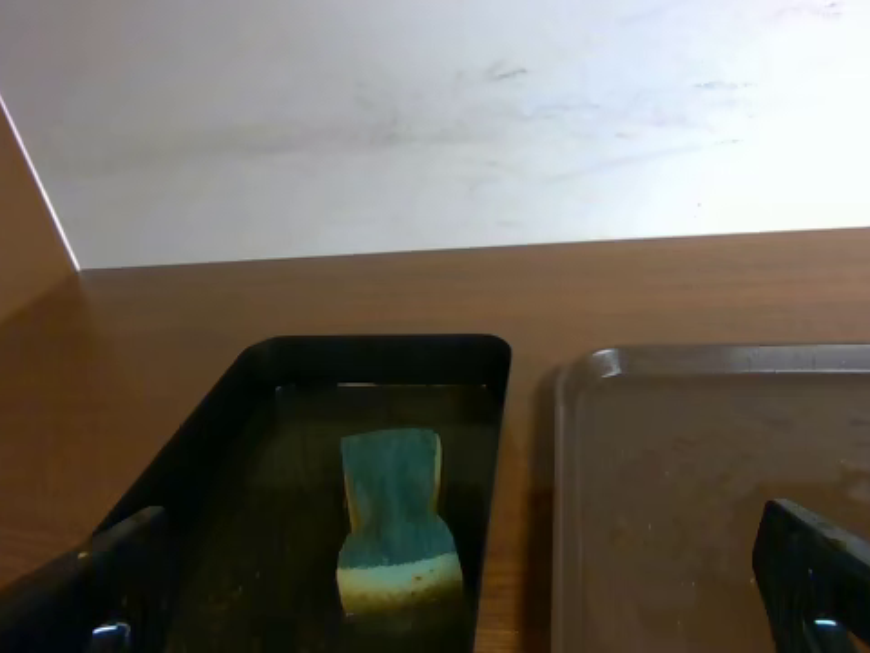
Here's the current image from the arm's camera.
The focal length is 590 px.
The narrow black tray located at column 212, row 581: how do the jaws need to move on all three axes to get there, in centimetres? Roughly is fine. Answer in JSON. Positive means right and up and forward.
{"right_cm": -13, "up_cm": -17, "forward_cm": 13}
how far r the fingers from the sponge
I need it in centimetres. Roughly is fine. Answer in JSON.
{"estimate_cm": 18}
